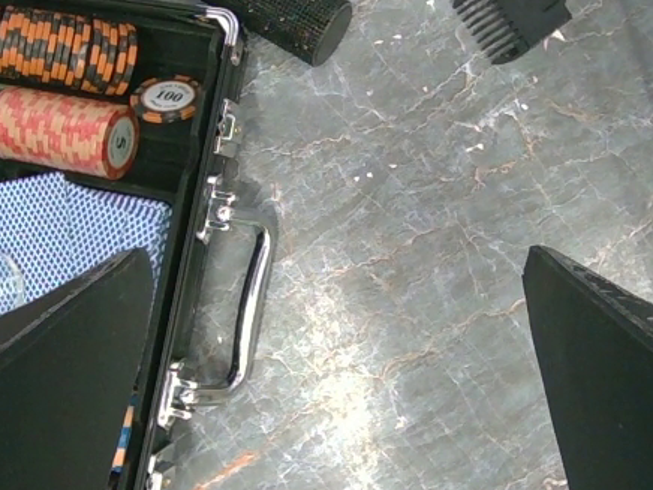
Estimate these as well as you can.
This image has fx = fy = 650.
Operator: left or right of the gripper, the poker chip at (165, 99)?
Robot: Easy: left.
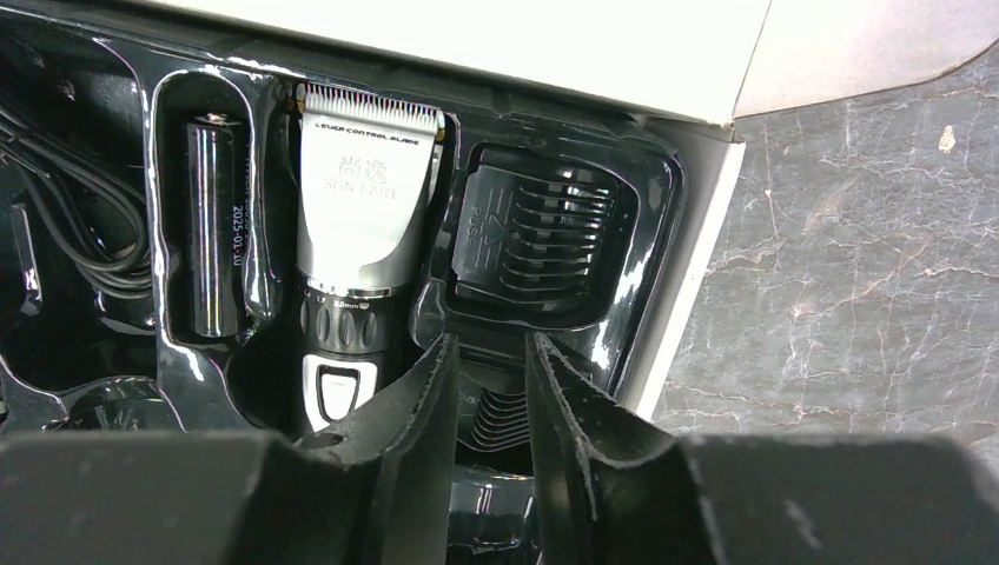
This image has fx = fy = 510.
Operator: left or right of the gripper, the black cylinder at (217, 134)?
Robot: Easy: left.
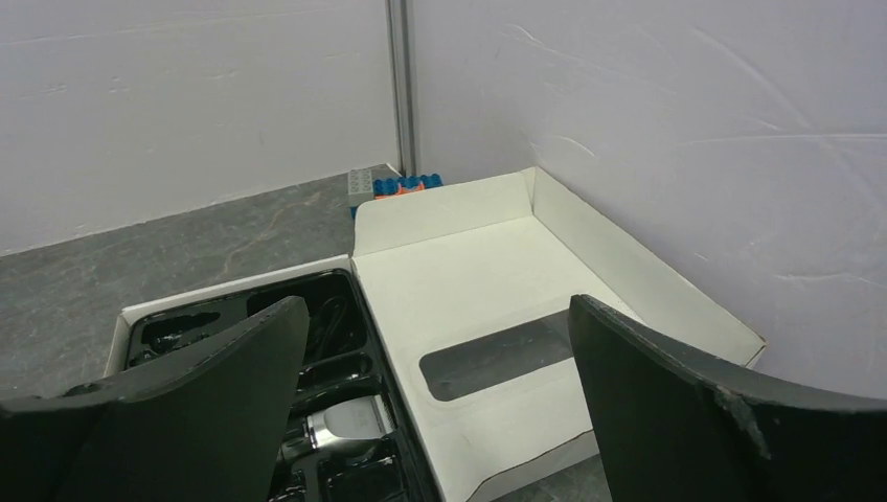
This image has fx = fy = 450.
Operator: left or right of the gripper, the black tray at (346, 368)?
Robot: Easy: left.
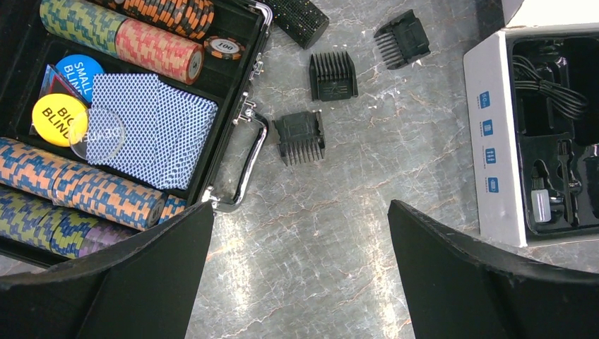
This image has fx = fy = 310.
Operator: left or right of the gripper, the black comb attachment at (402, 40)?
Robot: Easy: right.
